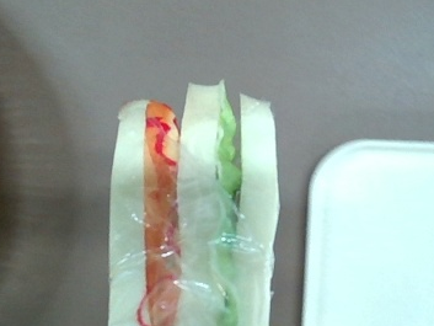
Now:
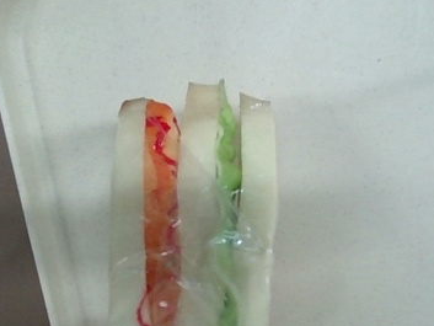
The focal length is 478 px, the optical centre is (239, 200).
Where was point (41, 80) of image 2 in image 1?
[335, 208]
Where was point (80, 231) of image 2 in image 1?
[333, 310]
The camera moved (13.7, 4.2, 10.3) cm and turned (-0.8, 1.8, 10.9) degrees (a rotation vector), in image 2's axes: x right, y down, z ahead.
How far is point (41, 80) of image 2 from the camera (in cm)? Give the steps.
Match in image 1: (335, 208)
Lens distortion: small
With the camera's turn undone = (335, 208) rotated by (0.8, -1.8, -10.9) degrees = (319, 185)
Shift in x = 319 - 41 = 278 px
Pixels from centre = 319 - 239 = 80 px
Depth = (focal length · move right - pixels from centre · move ahead) / shift = (478 · 13.7 - 80 · 10.3) / 278 = (6548.6 - 824) / 278 = 5724.6 / 278 = 20.6 cm
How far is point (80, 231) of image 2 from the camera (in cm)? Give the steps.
Match in image 1: (333, 310)
Lens distortion: small
With the camera's turn undone = (333, 310) rotated by (0.8, -1.8, -10.9) degrees = (336, 284)
Shift in x = 336 - 80 = 256 px
Pixels from centre = 336 - 239 = 97 px
Depth = (focal length · move right - pixels from centre · move ahead) / shift = (478 · 13.7 - 97 · 10.3) / 256 = (6548.6 - 999.1) / 256 = 5549.5 / 256 = 21.7 cm
